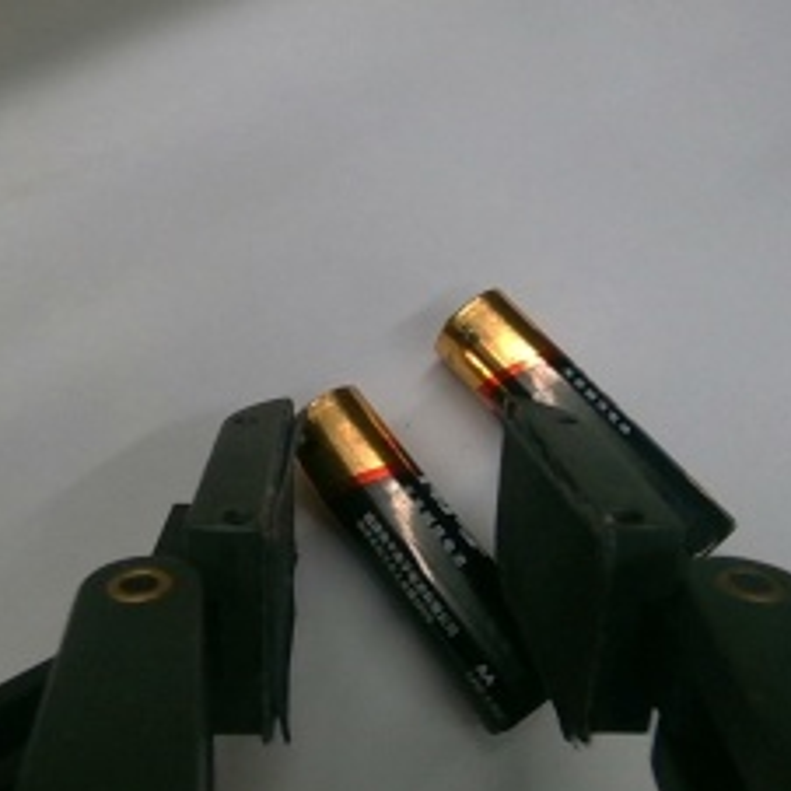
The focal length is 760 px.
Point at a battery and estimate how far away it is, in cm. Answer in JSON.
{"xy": [432, 565], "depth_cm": 9.9}
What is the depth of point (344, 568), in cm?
10.8
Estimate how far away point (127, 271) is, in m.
0.128
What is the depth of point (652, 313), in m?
0.131
